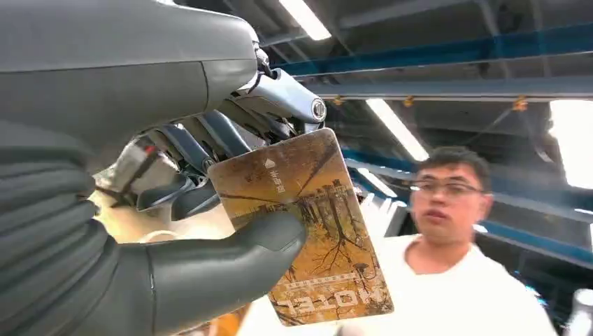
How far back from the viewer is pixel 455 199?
620 mm
